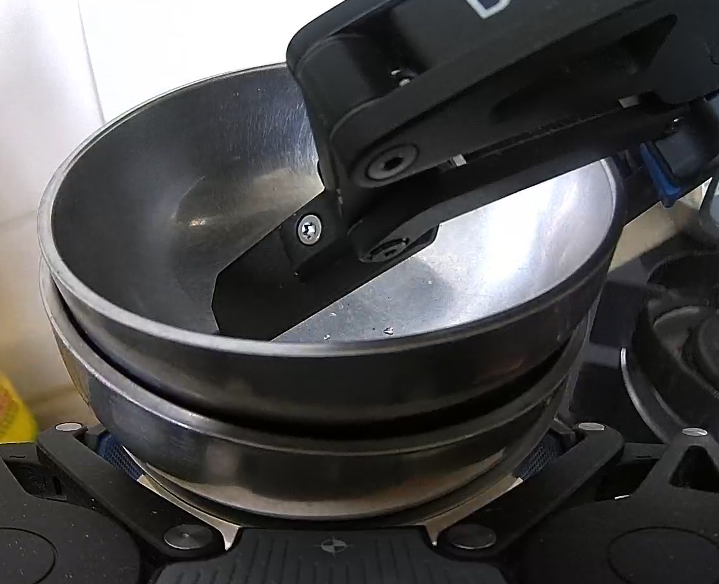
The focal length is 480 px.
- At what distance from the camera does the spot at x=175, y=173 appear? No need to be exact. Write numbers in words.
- One hundred thirty millimetres.
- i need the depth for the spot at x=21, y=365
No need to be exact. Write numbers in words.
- Two hundred eighty-seven millimetres.
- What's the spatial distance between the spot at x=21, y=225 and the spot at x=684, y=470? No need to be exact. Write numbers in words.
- Three hundred forty-two millimetres.
